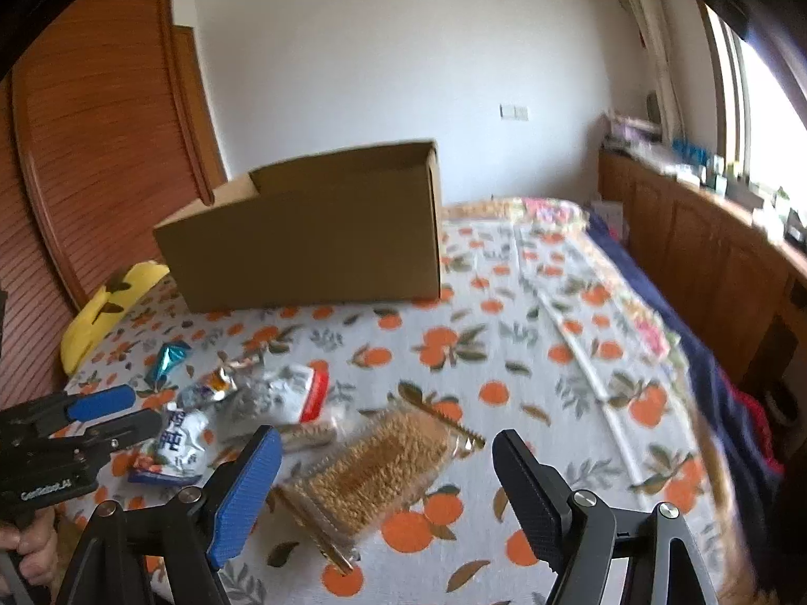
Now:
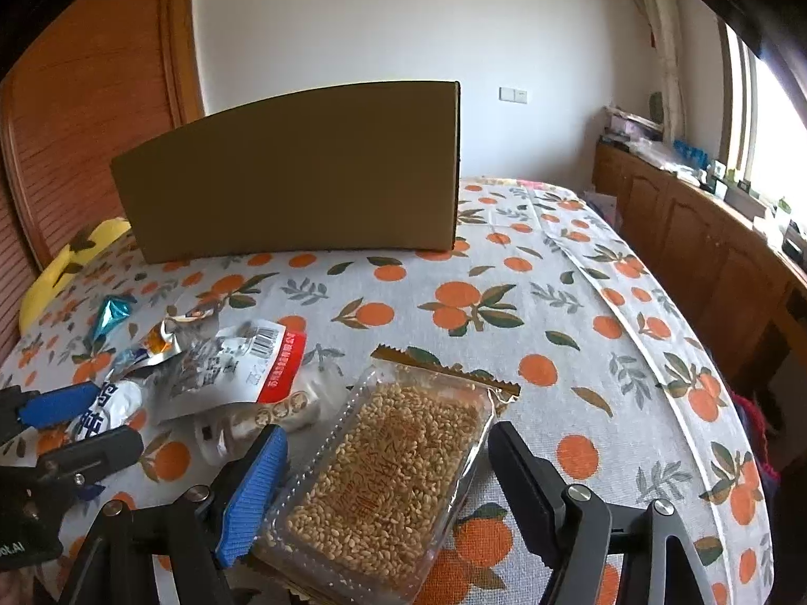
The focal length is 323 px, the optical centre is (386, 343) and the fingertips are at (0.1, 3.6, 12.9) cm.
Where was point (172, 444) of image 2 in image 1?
[235, 454]
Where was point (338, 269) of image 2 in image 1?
[350, 320]
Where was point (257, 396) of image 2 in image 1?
[298, 419]
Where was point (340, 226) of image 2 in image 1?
[350, 285]
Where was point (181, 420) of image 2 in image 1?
[241, 437]
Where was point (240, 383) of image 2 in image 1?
[287, 411]
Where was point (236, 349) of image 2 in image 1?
[281, 388]
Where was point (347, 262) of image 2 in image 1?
[357, 314]
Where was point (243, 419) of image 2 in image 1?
[284, 432]
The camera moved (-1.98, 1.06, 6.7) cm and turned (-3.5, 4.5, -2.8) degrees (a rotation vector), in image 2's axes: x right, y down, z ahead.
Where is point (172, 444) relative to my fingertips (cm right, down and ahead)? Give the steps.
In image 1: (235, 454)
Lens distortion: too large to triangulate
Depth ≈ 12.1 cm
Right of the camera ≈ -10.0 cm
Down from the camera ≈ 4.7 cm
From the fingertips = (right, down, depth) - fingertips = (-10.0, 4.7, 12.1) - (0.1, 3.6, 12.9) = (-10.1, 1.1, -0.8) cm
Would the fingertips close on that exact spot? no
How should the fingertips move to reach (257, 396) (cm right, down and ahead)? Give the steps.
In image 1: (298, 419)
Lens distortion: too large to triangulate
Depth ≈ 11.1 cm
Right of the camera ≈ -4.8 cm
Down from the camera ≈ 1.9 cm
From the fingertips = (right, down, depth) - fingertips = (-4.8, 1.9, 11.1) - (0.1, 3.6, 12.9) = (-4.9, -1.7, -1.8) cm
Would the fingertips close on that exact spot? no
